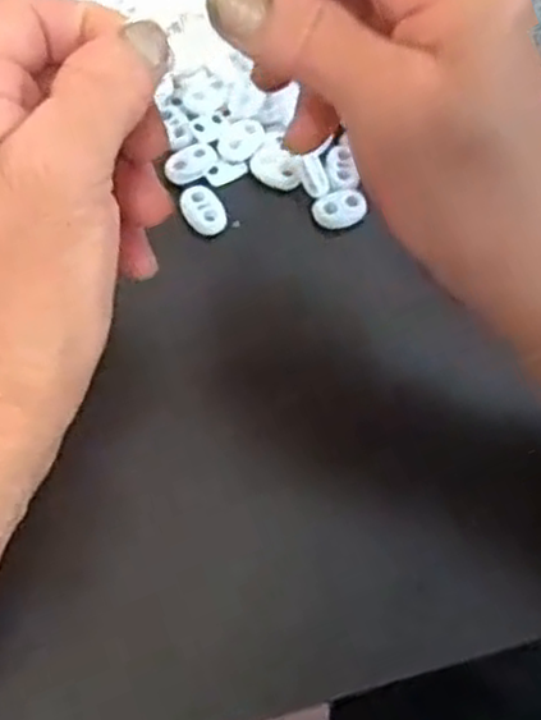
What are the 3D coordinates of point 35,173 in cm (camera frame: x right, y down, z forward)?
(-5.6, -4.4, 21.1)

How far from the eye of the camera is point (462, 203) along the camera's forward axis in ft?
0.797

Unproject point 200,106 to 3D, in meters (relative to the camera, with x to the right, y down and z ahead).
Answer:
(-0.030, -0.108, 0.383)

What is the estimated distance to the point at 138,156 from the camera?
0.871 ft

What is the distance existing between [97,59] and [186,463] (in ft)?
0.826

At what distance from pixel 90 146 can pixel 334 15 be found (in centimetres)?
7.5

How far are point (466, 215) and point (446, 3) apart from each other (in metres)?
0.055

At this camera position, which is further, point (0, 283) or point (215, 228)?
point (215, 228)

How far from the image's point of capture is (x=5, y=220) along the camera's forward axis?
20.9 cm

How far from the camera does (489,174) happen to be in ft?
0.783

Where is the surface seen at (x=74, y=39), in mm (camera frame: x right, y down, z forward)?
(-55, -90, 246)

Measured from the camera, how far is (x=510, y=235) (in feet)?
0.806

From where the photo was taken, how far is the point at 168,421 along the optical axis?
44.3 centimetres

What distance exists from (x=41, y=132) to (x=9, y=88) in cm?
1.9

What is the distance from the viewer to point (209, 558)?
0.446m

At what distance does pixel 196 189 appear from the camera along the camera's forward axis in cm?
36.7

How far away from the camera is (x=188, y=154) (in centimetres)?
37.3

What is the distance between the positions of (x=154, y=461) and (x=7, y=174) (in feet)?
0.831

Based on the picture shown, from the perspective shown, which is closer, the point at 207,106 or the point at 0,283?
the point at 0,283
